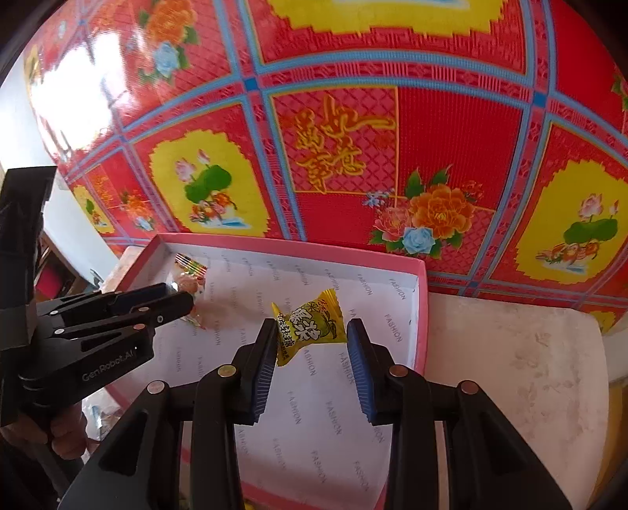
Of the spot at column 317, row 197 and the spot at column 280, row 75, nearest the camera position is the spot at column 280, row 75.
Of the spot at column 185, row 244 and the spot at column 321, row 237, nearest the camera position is the spot at column 321, row 237.
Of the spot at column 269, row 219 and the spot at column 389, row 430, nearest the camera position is the spot at column 389, row 430.
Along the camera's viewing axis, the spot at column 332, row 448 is 11.3 centimetres out.
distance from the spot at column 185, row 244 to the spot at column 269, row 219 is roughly 12.1 centimetres
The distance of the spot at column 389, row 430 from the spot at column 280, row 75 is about 20.5 centimetres.
